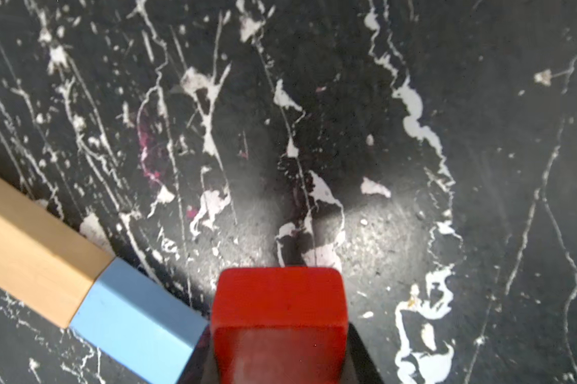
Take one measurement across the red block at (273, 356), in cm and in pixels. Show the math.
Physical size: about 2.8 cm
Opposite edges: (215, 356), (344, 356)
Size in the image = 344 - 215 = 129 px
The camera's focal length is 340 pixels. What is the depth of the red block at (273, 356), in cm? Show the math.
Depth = focal length * physical size / size in the image = 340 * 2.8 / 129 = 7.4 cm
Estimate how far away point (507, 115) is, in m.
0.108
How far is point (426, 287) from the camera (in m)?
0.130
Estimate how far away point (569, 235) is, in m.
0.118
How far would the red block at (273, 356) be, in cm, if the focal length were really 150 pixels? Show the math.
Depth = focal length * physical size / size in the image = 150 * 2.8 / 129 = 3.3 cm
